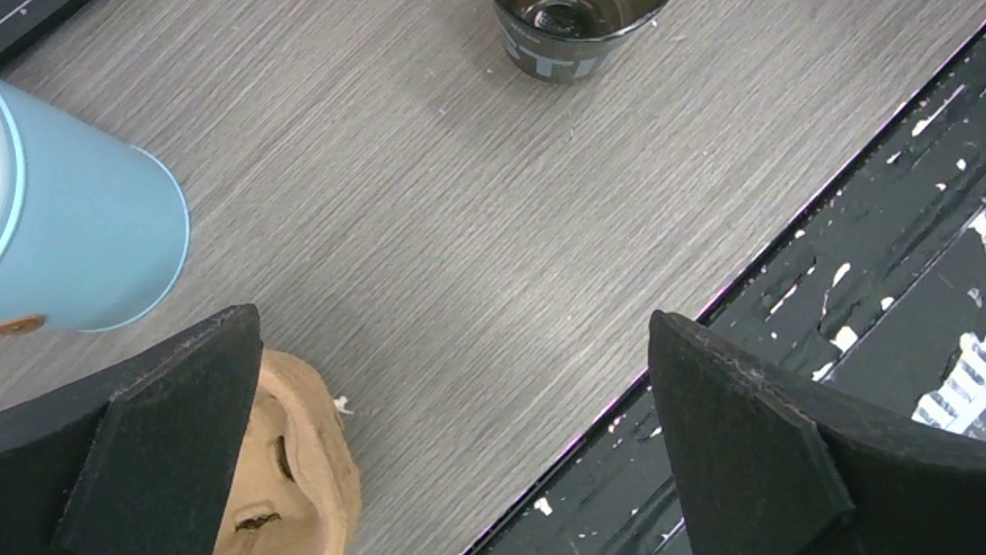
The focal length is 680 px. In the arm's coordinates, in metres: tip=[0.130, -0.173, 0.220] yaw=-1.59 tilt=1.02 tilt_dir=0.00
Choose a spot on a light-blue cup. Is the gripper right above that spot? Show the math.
Light-blue cup: at (63, 260)
Spot straight below the gripper: (471, 336)
Gap right in the image ≈ -0.161 m
Gap up in the image ≈ 0.029 m
Image right, in the arm's axes = (cos(yaw), sin(yaw)) = (cos(-1.59), sin(-1.59)) = (-0.019, -1.000)
Image up, in the arm's axes = (-sin(yaw), cos(yaw)) = (1.000, -0.019)
Move = gap right × image right + gap up × image up = -0.161 × (-0.019, -1.000) + 0.029 × (1.000, -0.019) = (0.032, 0.160) m
Goal = tip + move = (0.130, -0.173) + (0.032, 0.160) = (0.162, -0.013) m
Distance to move = √(0.032² + 0.160²) = 0.163 m
Lined up (within 0.02 m)? 0.163 ≥ 0.02, so no
